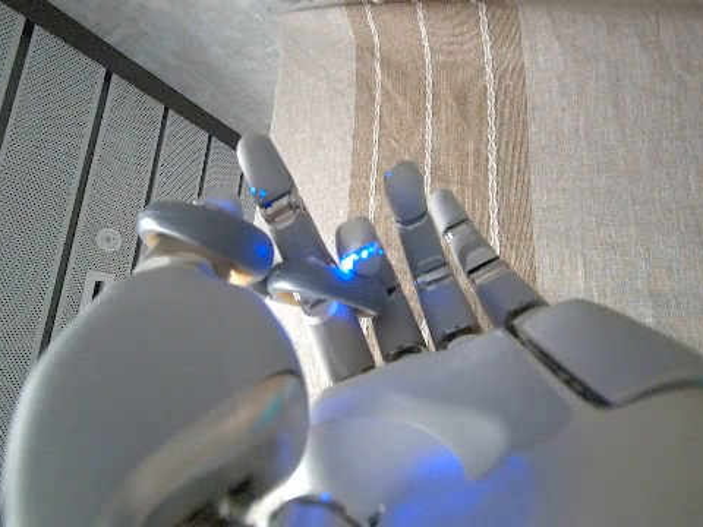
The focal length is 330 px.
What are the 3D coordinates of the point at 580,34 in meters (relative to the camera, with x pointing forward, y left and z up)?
(0.486, -0.346, 0.317)

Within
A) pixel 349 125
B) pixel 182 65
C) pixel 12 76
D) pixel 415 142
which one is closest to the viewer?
pixel 415 142

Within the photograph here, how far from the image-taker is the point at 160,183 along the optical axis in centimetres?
129.0

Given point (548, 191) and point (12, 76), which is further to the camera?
point (12, 76)

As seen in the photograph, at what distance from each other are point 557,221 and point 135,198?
4.335 feet

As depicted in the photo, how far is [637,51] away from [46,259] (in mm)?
1458

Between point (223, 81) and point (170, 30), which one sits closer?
point (170, 30)

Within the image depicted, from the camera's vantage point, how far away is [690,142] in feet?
1.327

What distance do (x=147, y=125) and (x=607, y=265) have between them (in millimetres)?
1463

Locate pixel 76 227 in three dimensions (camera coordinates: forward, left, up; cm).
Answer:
(107.8, 87.4, 10.4)

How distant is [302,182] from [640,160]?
57.6 cm

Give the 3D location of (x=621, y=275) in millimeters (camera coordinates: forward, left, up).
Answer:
(413, -354, -15)

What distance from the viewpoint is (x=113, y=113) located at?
1.175 m

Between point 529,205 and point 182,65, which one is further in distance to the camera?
point 182,65

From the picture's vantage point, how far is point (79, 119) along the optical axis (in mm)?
1094

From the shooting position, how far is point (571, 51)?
1.603 feet

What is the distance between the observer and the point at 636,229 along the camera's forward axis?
41.5cm

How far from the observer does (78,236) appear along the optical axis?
1.080 m

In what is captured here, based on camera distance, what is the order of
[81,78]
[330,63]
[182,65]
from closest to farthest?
[330,63] < [81,78] < [182,65]

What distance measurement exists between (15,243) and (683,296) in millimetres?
1479

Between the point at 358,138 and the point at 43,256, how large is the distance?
1.018m

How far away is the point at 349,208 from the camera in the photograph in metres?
0.645

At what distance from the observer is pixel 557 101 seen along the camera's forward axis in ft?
1.610
